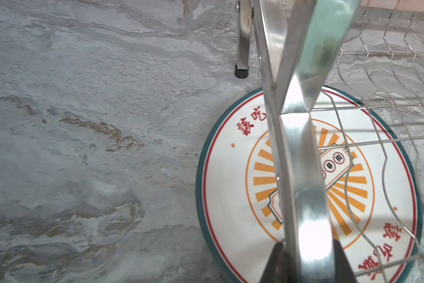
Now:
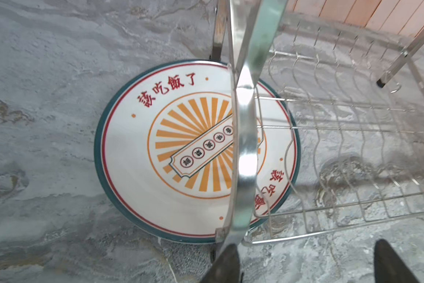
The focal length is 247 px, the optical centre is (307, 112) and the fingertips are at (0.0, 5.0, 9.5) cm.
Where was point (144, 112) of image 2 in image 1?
[242, 141]
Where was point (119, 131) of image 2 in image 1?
[219, 162]
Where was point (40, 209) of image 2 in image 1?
[157, 243]
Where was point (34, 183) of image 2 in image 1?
[150, 213]
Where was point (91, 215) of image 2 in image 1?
[205, 249]
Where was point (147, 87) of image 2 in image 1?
[245, 113]
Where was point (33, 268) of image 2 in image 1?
out of view
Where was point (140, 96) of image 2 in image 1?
[239, 123]
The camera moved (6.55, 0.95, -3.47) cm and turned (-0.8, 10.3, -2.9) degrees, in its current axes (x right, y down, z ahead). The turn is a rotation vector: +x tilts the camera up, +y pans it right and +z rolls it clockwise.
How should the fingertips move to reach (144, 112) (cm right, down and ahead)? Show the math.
In image 1: (242, 141)
Lens distortion: small
Corrected for the turn = (242, 141) rotated by (0.8, -10.3, 2.9) degrees = (190, 135)
Disparity in x = 190 − 144 = 46 px
Pixels from centre = 190 − 307 = -117 px
Depth = (focal length × move right − pixels from centre × move ahead) / disparity = (247 × 6.55 − (-117) × (-3.47)) / 46 = (1617.85 − 405.99) / 46 = 1211.86 / 46 = 26.3 cm
Right of the camera = (x − centre x) × depth / focal length = (144 − 307) × 26.3 / 247 = -17.4 cm
Down from the camera = (y − centre y) × depth / focal length = (112 − 112) × 26.3 / 247 = 0.0 cm
Offset = (right, down, depth) − fingertips = (-17.4, 0.0, 26.3) − (0.0, 5.0, 9.5) = (-17.4, -5.0, 16.8) cm
If I closed now, would that point be between the fingertips? no
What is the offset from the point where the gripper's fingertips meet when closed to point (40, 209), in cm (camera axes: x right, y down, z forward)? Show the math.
In image 1: (157, 243)
Lens distortion: small
Corrected for the turn = (157, 243) rotated by (0.8, -10.3, 2.9) degrees = (82, 247)
Disparity in x = 82 − 40 = 42 px
Pixels from centre = 82 − 307 = -225 px
Depth = (focal length × move right − pixels from centre × move ahead) / disparity = (247 × 6.55 − (-225) × (-3.47)) / 42 = (1617.85 − 780.75) / 42 = 837.1 / 42 = 19.9 cm
Right of the camera ≈ -21.6 cm
Down from the camera ≈ 7.4 cm
Offset = (right, down, depth) − fingertips = (-21.6, 7.4, 19.9) − (0.0, 5.0, 9.5) = (-21.6, 2.4, 10.4) cm
If I closed now, would that point be between the fingertips? no
